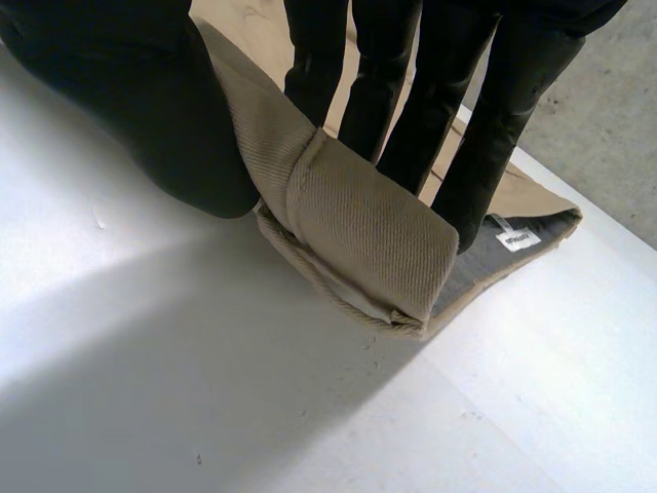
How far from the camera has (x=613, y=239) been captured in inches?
20.50

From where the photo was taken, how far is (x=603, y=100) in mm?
551

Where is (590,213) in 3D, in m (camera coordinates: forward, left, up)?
(0.555, -0.368, 0.042)

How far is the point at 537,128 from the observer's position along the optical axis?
60.4 centimetres

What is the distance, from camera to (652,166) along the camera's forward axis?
0.544 m

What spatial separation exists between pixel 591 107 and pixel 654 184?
0.135m

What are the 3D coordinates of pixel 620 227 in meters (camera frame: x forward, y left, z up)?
(0.562, -0.415, 0.022)

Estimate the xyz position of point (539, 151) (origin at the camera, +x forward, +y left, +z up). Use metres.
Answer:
(0.611, -0.326, 0.139)

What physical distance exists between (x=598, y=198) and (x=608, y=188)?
18 mm

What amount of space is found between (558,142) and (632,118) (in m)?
0.089

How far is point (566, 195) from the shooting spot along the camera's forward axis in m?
0.573

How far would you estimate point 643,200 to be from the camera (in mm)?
561

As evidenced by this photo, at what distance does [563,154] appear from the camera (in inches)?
23.48

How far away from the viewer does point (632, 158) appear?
0.552 meters

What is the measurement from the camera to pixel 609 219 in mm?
566
